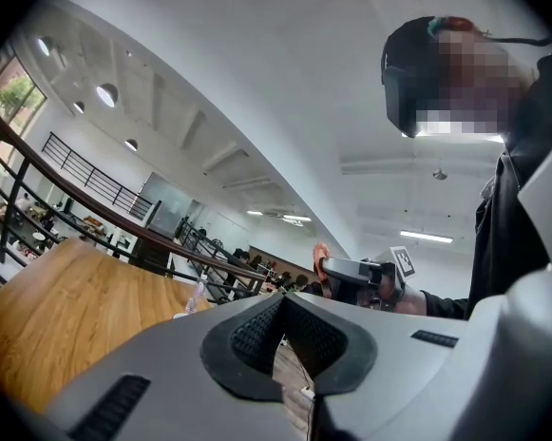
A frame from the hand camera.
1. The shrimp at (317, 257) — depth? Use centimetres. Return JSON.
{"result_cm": 20.1}
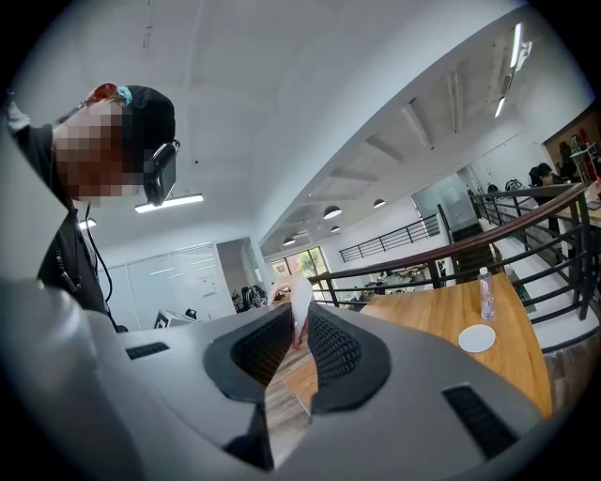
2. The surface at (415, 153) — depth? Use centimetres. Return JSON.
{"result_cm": 406.8}
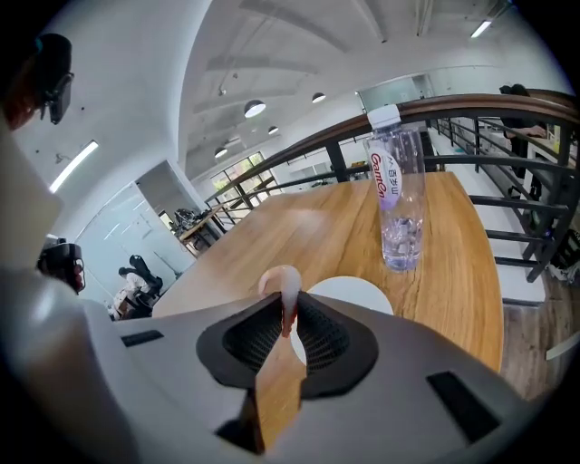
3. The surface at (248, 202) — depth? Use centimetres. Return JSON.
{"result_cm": 158.9}
